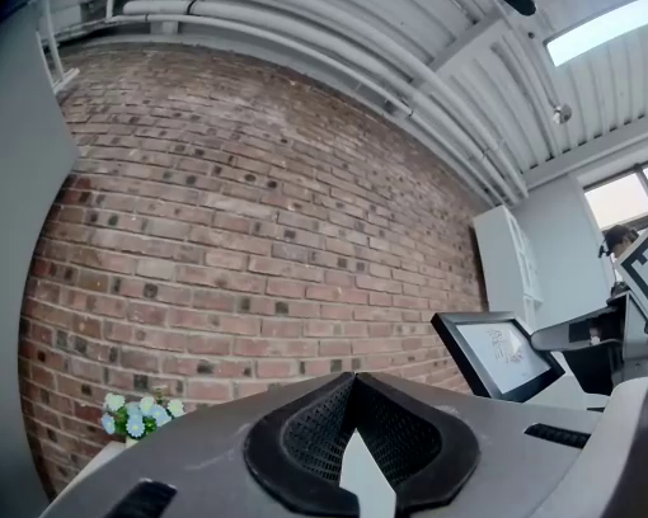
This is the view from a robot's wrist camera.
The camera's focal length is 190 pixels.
**What's the range from the camera to the surface at column 304, row 429? Roughly is fine.**
0.06 m

**What is the depth value of the surface at column 286, row 366? Roughly is fine.**
0.49 m

**What's the depth to the surface at column 388, row 337? Roughly is fine.**
0.66 m

